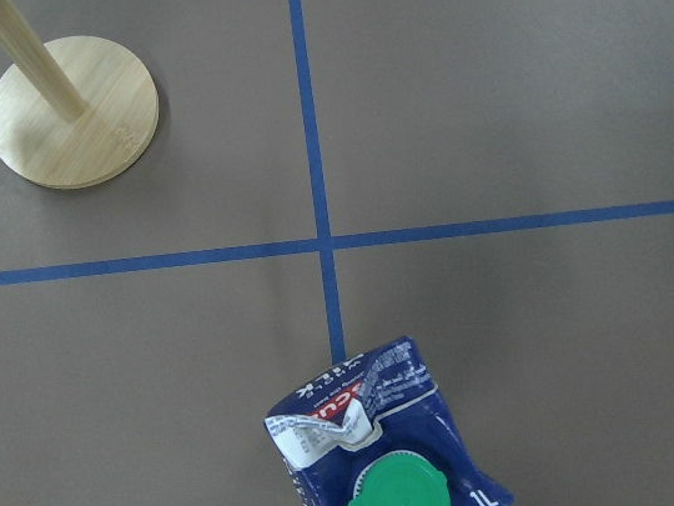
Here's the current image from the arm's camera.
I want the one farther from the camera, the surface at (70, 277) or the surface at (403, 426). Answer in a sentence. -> The surface at (70, 277) is the more distant one.
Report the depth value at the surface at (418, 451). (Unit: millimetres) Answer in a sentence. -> It's 214 mm away.
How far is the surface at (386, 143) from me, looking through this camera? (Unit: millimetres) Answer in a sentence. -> I'd say 448 mm.
